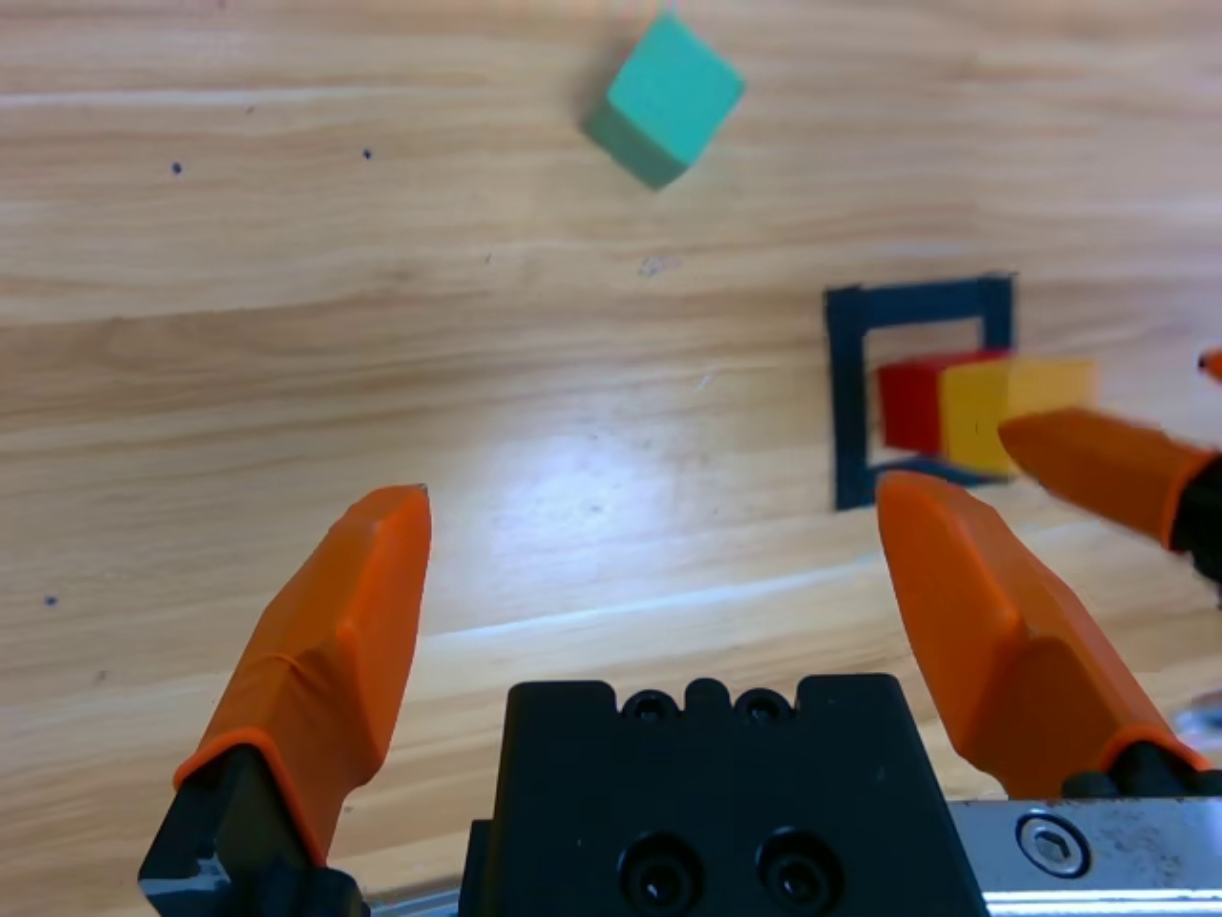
Input: If every pixel's x is replaced by the image width minus x, which side of the small matte red cube located at (909,381) does the green cube located at (676,90) land on, right or left? Return JSON.
Output: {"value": "right"}
Input: If each half of the frame held a separate inventory, which half's inventory, left or right, would contain the small matte red cube located at (909,381)? Return JSON.
Output: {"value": "right"}
Input: When the small matte yellow cube located at (990,392) is pulled away from the green cube located at (676,90), which side of the small matte yellow cube located at (990,392) goes first, left or right? Return JSON.
Output: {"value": "right"}
